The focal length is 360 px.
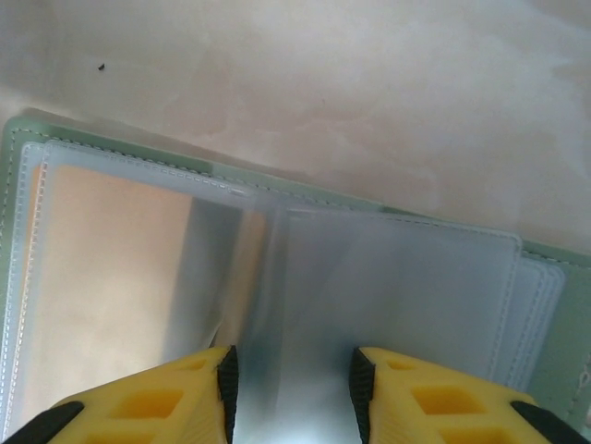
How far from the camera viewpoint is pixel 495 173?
85 mm

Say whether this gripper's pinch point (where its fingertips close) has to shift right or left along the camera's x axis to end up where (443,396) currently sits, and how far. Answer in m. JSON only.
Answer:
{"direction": "right", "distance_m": 0.028}

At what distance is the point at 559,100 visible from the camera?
0.081m

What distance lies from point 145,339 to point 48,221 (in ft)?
0.135

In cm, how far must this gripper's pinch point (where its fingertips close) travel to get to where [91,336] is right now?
5.7

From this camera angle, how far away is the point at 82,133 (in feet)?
0.316

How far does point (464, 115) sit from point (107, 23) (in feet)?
0.299

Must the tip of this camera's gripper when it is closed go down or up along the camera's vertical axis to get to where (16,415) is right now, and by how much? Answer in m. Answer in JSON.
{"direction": "down", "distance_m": 0.020}

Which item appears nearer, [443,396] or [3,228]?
[443,396]

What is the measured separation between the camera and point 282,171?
0.091 m

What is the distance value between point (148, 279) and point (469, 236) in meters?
0.080

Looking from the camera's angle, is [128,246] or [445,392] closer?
[445,392]

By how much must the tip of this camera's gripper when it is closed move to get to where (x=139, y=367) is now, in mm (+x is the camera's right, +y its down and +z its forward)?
(-43, 3, 4)

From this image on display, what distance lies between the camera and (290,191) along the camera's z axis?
0.090 meters

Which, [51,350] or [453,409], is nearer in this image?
[453,409]

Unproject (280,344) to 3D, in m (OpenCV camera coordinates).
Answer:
(-0.004, 0.029, 0.090)

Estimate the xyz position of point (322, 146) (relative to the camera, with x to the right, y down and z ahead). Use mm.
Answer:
(7, -19, 89)

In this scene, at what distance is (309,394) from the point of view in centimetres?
9.2

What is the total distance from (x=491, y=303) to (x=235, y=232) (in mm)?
61

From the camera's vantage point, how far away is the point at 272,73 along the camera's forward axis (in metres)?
0.088

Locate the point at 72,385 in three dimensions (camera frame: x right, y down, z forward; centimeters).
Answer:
(-6.3, 4.5, 10.2)

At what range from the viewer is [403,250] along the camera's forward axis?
0.274ft

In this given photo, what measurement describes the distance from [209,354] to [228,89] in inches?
2.52

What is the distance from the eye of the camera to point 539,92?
8.1cm

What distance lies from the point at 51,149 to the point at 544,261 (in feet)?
0.405
